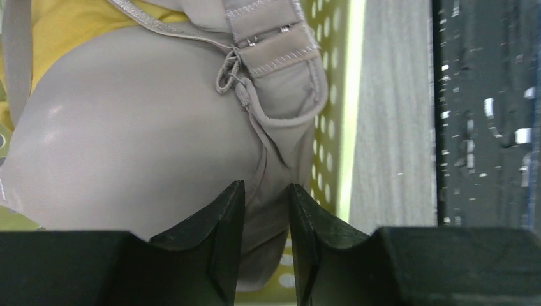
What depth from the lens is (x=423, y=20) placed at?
0.176 m

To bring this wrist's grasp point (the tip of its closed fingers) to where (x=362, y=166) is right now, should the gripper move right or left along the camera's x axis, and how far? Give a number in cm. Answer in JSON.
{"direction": "right", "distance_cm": 6.9}

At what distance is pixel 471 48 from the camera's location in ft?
0.587

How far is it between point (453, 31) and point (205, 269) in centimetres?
20.4

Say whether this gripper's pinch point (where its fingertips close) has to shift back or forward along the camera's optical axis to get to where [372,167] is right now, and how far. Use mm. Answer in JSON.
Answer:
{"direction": "forward", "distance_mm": 50}

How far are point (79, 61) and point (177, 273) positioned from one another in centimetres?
13.4

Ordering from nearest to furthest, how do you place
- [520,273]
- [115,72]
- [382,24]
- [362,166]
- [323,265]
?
[520,273]
[323,265]
[115,72]
[382,24]
[362,166]

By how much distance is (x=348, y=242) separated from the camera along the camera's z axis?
0.069 metres

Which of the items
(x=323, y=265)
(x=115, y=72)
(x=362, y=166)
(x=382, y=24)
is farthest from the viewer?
(x=362, y=166)

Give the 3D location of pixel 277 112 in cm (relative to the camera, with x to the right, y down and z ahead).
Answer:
(0.4, -2.1, 13.7)

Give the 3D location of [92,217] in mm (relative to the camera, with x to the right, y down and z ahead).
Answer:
(-92, 32, 141)

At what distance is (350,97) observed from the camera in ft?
0.378

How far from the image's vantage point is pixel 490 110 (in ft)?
0.620

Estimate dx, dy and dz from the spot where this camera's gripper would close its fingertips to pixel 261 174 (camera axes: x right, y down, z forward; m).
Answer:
(-0.002, -0.008, -0.012)

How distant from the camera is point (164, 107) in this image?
134 millimetres

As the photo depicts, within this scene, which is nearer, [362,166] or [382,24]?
[382,24]

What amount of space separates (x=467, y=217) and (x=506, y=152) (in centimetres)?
5.4

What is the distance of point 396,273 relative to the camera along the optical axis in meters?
0.034

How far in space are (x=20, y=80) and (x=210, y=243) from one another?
164 millimetres

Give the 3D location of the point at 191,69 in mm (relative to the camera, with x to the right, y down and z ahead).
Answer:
(-39, -42, 136)

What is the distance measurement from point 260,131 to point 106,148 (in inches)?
3.01

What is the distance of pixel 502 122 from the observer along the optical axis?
0.191 meters

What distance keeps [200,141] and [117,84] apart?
0.159 ft

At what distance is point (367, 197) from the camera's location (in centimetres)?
20.6

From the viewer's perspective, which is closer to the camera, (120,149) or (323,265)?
(323,265)

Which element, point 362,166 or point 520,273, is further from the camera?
point 362,166

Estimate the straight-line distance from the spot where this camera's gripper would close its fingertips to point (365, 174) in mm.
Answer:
89
